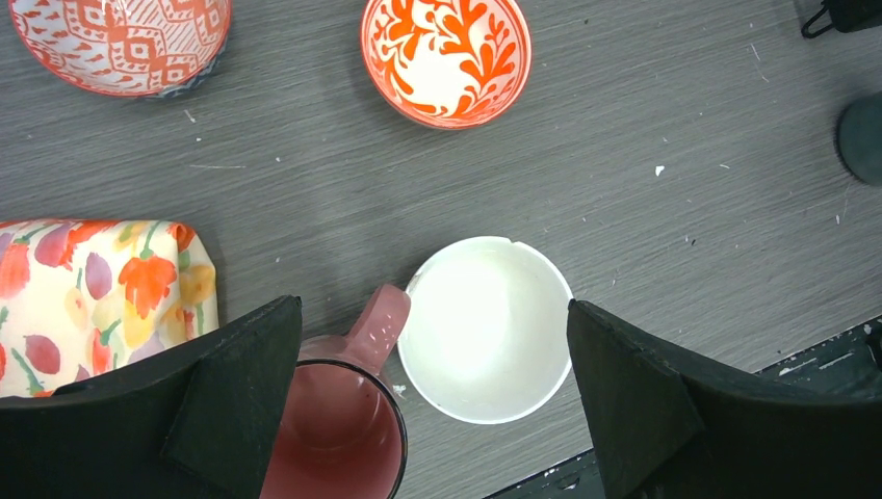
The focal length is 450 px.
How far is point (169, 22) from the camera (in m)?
0.27
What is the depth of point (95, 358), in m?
0.26
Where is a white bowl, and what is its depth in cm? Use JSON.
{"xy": [482, 343], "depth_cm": 32.9}
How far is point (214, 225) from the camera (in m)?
0.31
